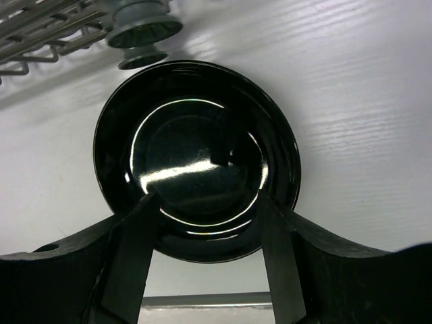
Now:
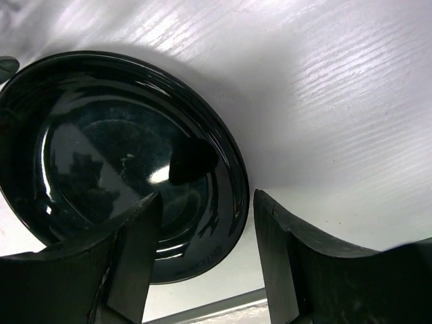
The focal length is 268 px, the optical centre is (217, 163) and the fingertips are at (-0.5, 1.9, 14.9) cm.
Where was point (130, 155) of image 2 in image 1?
[208, 149]
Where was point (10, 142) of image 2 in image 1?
[119, 110]
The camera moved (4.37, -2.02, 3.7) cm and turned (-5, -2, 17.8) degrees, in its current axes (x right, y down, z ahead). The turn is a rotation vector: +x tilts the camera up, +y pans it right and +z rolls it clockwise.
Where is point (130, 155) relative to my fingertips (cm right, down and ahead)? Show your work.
Same point in image 1: (208, 149)
Lens distortion: small
Without the rotation = (208, 149) rotated by (5, 2, -17.8) degrees = (210, 128)
Parallax in x = 210 − 130 = 80 px
Pixels from centre = 210 − 217 = -7 px
Depth = (focal length × move right − pixels from centre × move ahead) / parallax = (268 × 4.37 − (-7) × 3.7) / 80 = (1171.16 − (-25.9)) / 80 = 1197.06 / 80 = 15.0 cm
Right of the camera = (x − centre x) × depth / focal length = (130 − 217) × 15.0 / 268 = -4.9 cm
Down from the camera = (y − centre y) × depth / focal length = (155 − 163) × 15.0 / 268 = -0.4 cm
Offset = (right, down, depth) − fingertips = (-4.9, -0.4, 15.0) − (-0.5, 1.9, 14.9) = (-4.4, -2.3, 0.1) cm
Between the fingers? no
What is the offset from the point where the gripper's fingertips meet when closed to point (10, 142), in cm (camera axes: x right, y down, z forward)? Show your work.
Same point in image 1: (119, 110)
Lens distortion: small
Without the rotation = (119, 110) rotated by (5, 2, -17.8) degrees = (113, 118)
Parallax in x = 113 − 10 = 103 px
Pixels from centre = 113 − 217 = -104 px
Depth = (focal length × move right − pixels from centre × move ahead) / parallax = (268 × 4.37 − (-104) × 3.7) / 103 = (1171.16 − (-384.8)) / 103 = 1555.96 / 103 = 15.1 cm
Right of the camera ≈ -11.9 cm
Down from the camera ≈ -1.2 cm
Offset = (right, down, depth) − fingertips = (-11.9, -1.2, 15.1) − (-0.5, 1.9, 14.9) = (-11.4, -3.1, 0.2) cm
Between the fingers? no
